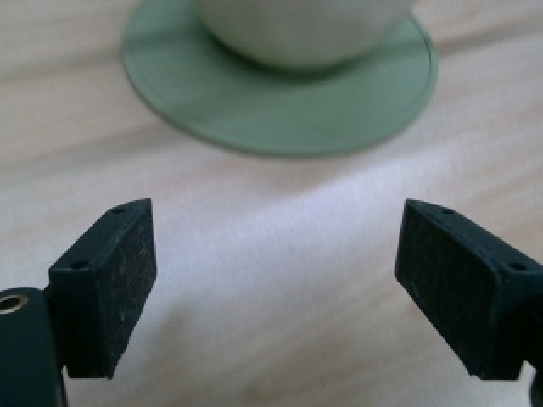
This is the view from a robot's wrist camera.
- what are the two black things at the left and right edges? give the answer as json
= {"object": "gripper fingers"}
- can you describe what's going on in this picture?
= an open gripper is over a light surface with a wood-like grain. in front of it is a flat, round green mat with a pale, rounded object on it, only the bottom of which is in view.
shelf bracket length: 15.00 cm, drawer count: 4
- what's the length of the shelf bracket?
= the shelf bracket is 15.00 cm long.
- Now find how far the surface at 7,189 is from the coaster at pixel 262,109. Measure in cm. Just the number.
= 11
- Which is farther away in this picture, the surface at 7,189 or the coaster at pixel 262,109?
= coaster at pixel 262,109
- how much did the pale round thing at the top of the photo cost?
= i can't tell its price from a photo.
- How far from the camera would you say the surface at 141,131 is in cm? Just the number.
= 15
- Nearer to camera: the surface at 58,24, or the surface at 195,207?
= surface at 195,207
